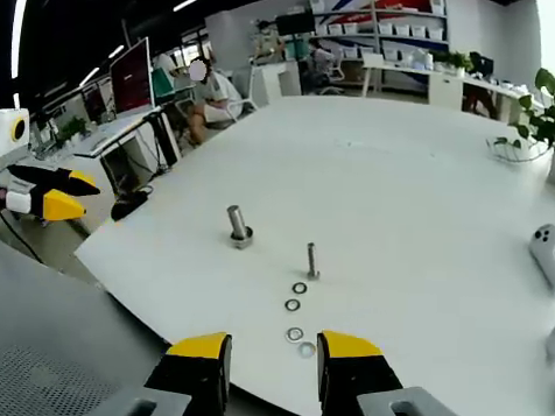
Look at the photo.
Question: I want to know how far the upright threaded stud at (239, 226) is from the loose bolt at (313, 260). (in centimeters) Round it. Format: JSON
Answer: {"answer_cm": 13}

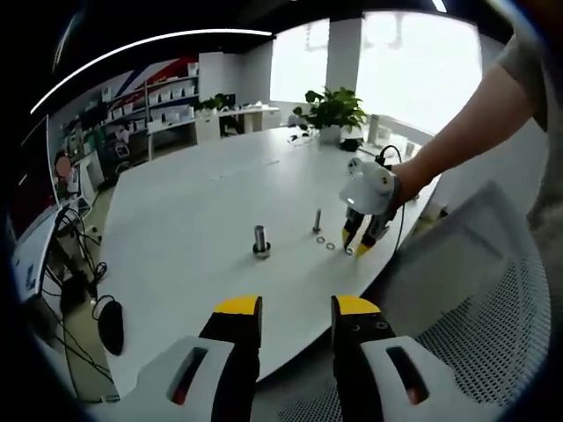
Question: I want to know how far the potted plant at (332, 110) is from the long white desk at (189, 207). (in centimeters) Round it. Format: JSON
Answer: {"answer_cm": 87}

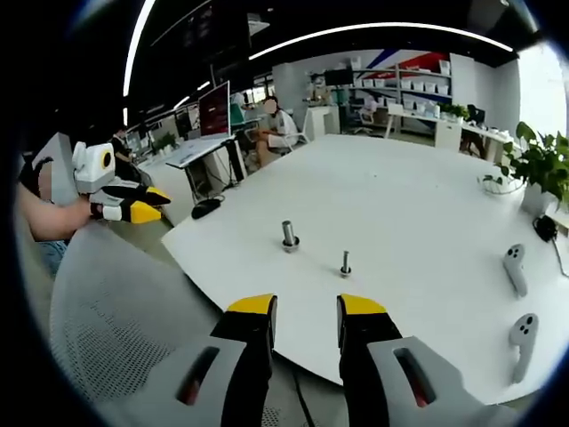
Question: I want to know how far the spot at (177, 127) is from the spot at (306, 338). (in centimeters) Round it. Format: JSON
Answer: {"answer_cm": 584}

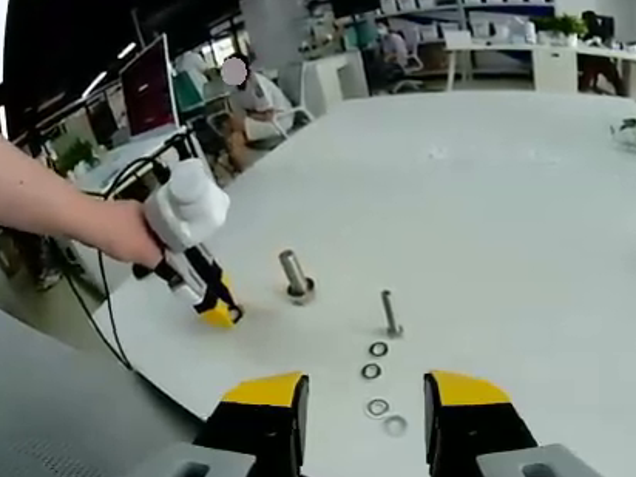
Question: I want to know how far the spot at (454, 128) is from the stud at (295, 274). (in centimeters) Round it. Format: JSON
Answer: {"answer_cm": 59}

